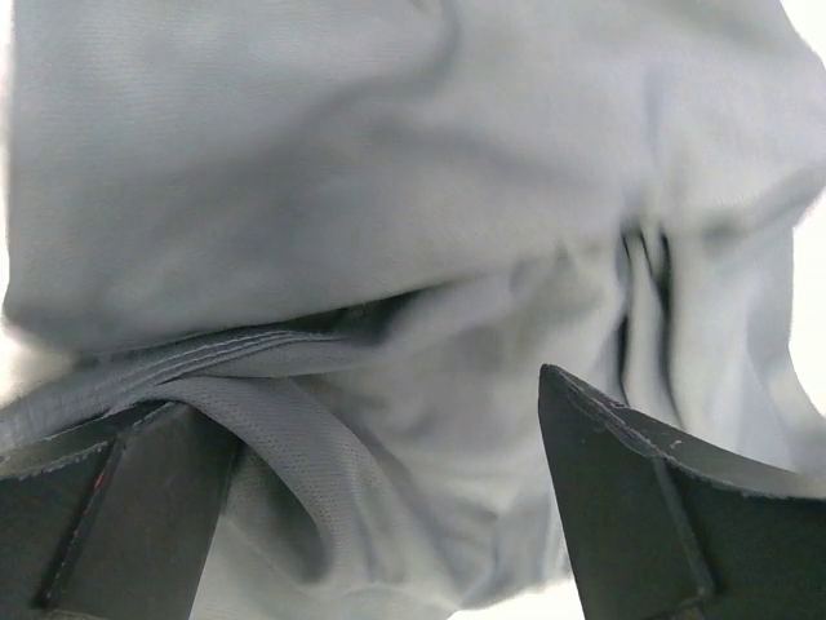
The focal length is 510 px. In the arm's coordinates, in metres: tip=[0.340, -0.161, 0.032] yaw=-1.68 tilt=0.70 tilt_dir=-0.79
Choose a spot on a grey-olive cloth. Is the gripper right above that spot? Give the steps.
Grey-olive cloth: at (323, 222)
Going straight down, the gripper lands at: (377, 360)
Gap right in the image ≈ -0.013 m
Gap up in the image ≈ 0.043 m
Image right, in the arm's axes = (cos(yaw), sin(yaw)) = (cos(-1.68), sin(-1.68)) = (-0.109, -0.994)
Image up, in the arm's axes = (-sin(yaw), cos(yaw)) = (0.994, -0.109)
Move = gap right · image right + gap up · image up = -0.013 · (-0.109, -0.994) + 0.043 · (0.994, -0.109) = (0.044, 0.008) m
New position = tip + move = (0.340, -0.161) + (0.044, 0.008) = (0.384, -0.153) m
Distance to move = √(0.044² + 0.008²) = 0.045 m
Lined up (within 0.02 m)? 0.045 ≥ 0.02, so no
